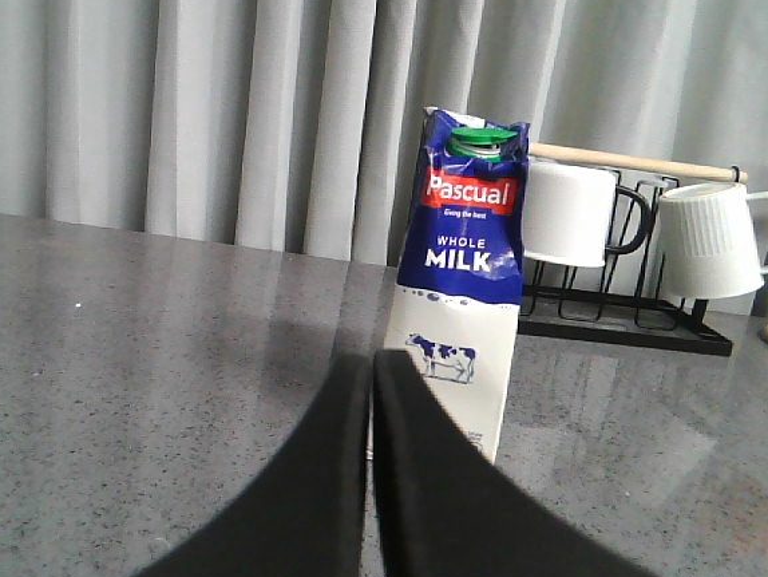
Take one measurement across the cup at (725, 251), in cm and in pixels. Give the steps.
True span ≈ 10.5 cm
Opposite edges: (721, 183), (729, 296)
Span in pixels = √((729 - 721)² + (296 - 183)²) = 113 px
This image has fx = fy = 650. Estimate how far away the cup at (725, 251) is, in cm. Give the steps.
Distance = focal length · true span / span in pixels = 650 · 10.5 / 113 = 60.4 cm
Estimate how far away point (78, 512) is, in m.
0.305
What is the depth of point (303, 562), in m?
0.061
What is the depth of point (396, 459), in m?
0.081
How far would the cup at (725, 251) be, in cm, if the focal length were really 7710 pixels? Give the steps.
Distance = focal length · true span / span in pixels = 7710 · 10.5 / 113 = 716.4 cm
